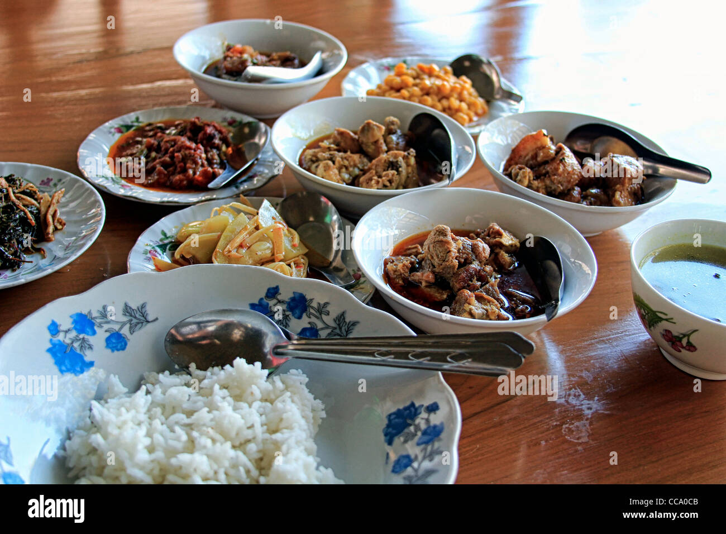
Q: I want the one farther from the camera, the white floral plate @ (198, 212) or point (342, 384). Reply in plain English.
A: The white floral plate @ (198, 212) lies farther out.
Q: How much is the distance from the plate of red chili dish @ (169, 155) to the white ceramic bowl @ (468, 218)? (Unit: centimetres) Reply in plain English.
A: approx 23.0 cm
Q: how far apart the bowl of meat curry @ (568, 175) and the metal spoon @ (385, 352)
(Unit: centimetres) Reply in plain English.
A: Approximately 22.7 cm.
Q: Depth of the plate of bamboo shoot salad @ (234, 241) from the viewer? (Unit: centimetres) Reply in plain English.
A: Somewhere near 46.3 cm.
Q: distance from the plate of bamboo shoot salad @ (234, 241) to point (342, 384)? (Unit: centimetres) Reply in plain English.
A: Close to 12.6 cm.
